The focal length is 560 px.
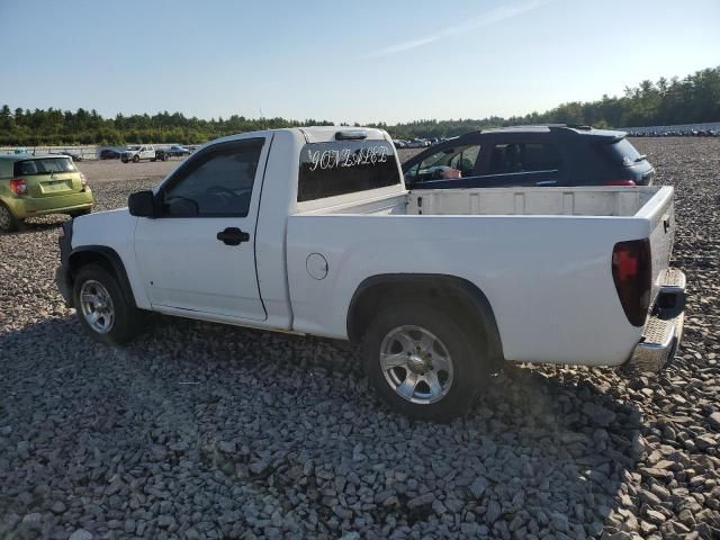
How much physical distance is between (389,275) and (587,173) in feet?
14.4

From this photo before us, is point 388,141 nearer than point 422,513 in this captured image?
No

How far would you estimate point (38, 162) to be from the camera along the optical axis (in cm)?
1150

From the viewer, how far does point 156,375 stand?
176 inches

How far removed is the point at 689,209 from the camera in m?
10.9

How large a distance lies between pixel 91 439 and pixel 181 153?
61804 mm

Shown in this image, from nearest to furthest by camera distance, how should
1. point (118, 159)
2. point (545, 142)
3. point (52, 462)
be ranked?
point (52, 462) < point (545, 142) < point (118, 159)

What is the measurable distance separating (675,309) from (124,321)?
4273 mm

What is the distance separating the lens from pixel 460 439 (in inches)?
133

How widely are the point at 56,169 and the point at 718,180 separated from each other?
17.1 m

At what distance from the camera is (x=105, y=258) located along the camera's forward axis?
5012 millimetres

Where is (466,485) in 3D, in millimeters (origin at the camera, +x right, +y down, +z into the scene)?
(560, 1136, 2951)

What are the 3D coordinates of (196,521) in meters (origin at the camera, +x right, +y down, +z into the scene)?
(-0.81, 1.24, 2.77)

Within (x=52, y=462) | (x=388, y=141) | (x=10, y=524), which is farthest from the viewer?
(x=388, y=141)

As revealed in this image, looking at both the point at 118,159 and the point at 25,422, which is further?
the point at 118,159

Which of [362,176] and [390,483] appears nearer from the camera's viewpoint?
[390,483]

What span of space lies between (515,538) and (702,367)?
2.49 metres

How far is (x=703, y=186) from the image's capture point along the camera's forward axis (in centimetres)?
1474

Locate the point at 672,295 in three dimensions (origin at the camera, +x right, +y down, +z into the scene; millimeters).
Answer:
(1955, 158, 3506)

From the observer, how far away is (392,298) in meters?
3.53

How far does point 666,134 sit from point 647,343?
75.1 m

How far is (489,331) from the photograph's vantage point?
3.17m

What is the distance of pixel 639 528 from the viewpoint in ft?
8.61
